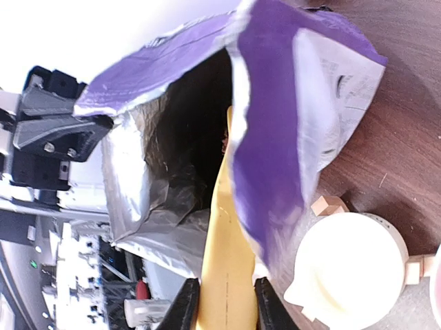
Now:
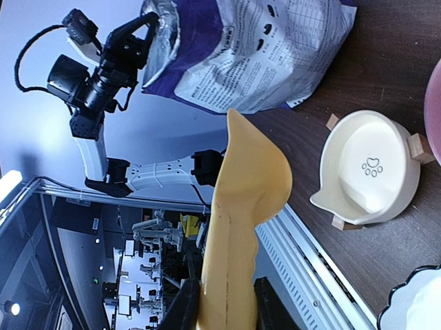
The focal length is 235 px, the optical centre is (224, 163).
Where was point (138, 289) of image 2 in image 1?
[77, 278]
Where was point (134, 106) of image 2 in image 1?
hidden
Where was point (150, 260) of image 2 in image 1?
[87, 244]
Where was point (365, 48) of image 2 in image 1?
[373, 113]
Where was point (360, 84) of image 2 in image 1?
[357, 156]
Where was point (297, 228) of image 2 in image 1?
hidden
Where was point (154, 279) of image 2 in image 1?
[91, 266]
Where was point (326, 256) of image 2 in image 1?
hidden
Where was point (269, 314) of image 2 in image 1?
on the gripper
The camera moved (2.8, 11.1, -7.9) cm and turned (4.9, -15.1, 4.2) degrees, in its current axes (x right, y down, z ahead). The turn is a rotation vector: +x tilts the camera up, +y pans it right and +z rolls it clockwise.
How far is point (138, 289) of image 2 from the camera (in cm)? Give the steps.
In image 1: (77, 278)
Lens distortion: too large to triangulate
Estimated depth ≈ 320.1 cm
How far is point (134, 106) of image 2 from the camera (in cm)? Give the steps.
In image 1: hidden, so can't triangulate
Estimated depth ≈ 70.4 cm
